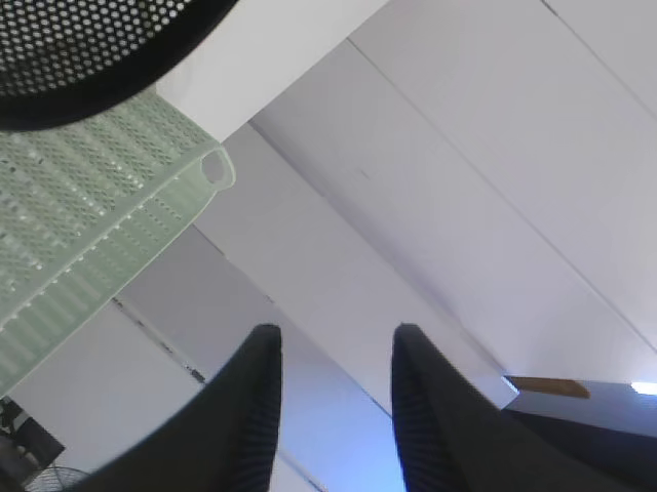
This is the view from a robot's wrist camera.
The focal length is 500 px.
The green basket at (x=99, y=192) is located 162 millimeters from the end effector's fingertips.
